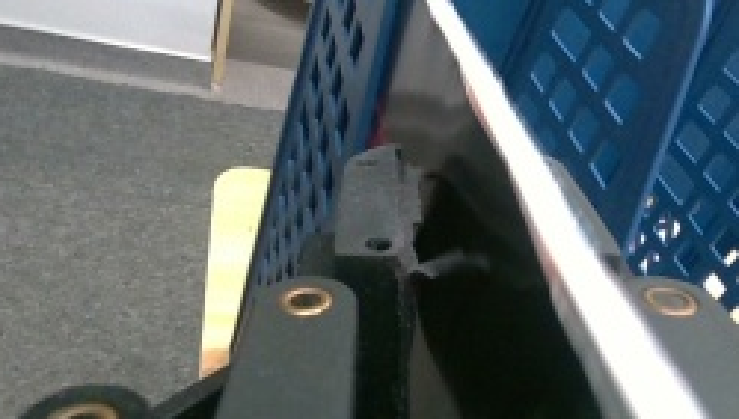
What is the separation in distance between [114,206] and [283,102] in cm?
55.4

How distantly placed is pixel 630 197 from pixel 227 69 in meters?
1.581

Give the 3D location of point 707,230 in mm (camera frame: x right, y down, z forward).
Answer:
(137, 8, 258)

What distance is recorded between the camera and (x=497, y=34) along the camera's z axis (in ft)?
0.810

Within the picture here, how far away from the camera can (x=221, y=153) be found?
140.8cm

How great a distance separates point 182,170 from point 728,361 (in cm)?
134.4

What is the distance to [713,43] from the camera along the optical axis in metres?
0.259

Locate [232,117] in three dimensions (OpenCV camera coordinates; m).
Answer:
(-0.321, -0.219, 1.514)

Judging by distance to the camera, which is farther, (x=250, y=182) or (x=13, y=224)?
(x=13, y=224)

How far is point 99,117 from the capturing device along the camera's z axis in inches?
54.56

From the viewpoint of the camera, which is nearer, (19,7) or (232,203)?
(232,203)

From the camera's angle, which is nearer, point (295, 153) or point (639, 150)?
point (639, 150)

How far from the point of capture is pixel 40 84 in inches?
55.60

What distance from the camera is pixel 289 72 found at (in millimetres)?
1732

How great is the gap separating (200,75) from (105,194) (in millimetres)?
452

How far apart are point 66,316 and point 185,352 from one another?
7.56 inches

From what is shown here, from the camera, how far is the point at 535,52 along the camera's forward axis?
239 millimetres

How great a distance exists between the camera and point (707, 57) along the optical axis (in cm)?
26.3

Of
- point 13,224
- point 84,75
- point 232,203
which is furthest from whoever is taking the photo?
point 84,75

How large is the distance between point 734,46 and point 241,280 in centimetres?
29.0

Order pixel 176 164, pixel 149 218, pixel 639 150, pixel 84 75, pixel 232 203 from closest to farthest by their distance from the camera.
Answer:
pixel 639 150 → pixel 232 203 → pixel 149 218 → pixel 176 164 → pixel 84 75

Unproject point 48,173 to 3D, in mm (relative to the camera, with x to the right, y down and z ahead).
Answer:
(-608, -69, 1230)

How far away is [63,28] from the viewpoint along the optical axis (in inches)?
57.06
